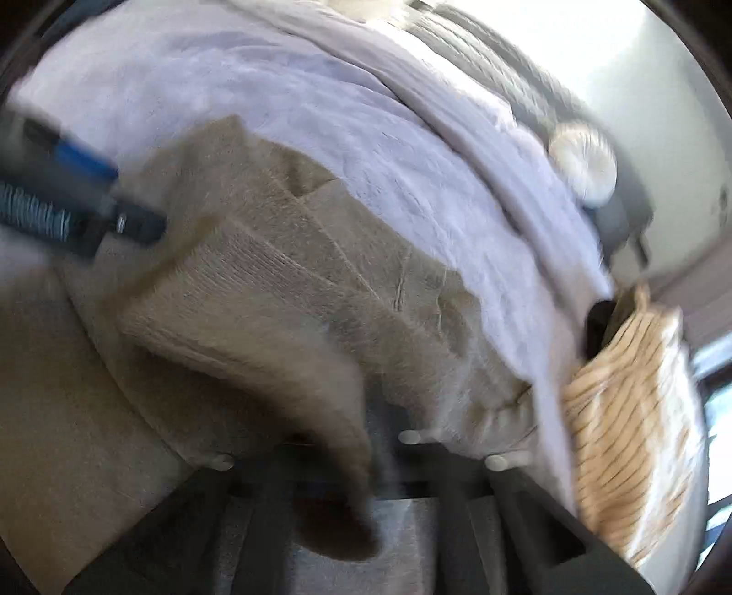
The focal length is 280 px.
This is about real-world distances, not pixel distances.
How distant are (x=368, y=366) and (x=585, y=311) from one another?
46.0 cm

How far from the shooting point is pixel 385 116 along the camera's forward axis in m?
0.30

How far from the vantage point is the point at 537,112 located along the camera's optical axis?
92.0cm

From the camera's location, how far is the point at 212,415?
10.3 cm

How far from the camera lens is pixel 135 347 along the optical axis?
9.4 centimetres

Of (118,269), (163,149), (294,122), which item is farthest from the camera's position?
(294,122)

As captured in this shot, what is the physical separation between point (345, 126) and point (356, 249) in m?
0.16

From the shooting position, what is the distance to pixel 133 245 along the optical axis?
0.10 meters

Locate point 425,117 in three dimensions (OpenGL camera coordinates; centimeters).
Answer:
(11.0, 32.5, -37.8)

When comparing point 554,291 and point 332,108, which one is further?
point 554,291

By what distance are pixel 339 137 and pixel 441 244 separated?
0.447 feet

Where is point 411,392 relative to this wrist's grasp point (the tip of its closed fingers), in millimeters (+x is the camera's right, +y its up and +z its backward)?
(28, -8, -20)

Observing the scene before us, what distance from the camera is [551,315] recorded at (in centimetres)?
31.5

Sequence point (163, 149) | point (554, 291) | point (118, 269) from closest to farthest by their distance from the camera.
point (118, 269)
point (163, 149)
point (554, 291)

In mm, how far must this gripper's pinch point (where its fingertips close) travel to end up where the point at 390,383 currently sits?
22

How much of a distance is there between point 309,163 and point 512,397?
9.38 inches

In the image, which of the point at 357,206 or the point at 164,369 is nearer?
the point at 164,369

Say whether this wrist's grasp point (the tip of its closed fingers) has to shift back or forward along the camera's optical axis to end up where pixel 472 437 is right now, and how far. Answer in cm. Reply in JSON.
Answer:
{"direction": "forward", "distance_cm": 3.8}

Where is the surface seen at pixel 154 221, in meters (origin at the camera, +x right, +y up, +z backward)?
(-0.105, 0.047, -0.111)

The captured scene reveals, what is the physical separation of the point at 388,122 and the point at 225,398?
1.127ft

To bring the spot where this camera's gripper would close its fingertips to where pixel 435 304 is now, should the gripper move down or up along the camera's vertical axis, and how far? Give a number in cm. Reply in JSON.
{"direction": "up", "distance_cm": 4.2}

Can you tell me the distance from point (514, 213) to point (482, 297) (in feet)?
0.81

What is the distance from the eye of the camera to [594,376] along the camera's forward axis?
0.794 ft

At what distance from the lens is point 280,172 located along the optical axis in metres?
0.17

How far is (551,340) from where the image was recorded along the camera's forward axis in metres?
0.29

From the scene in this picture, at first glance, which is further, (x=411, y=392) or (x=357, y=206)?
(x=357, y=206)

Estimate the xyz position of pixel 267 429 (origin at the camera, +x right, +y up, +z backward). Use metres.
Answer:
(-0.040, -0.051, -0.111)
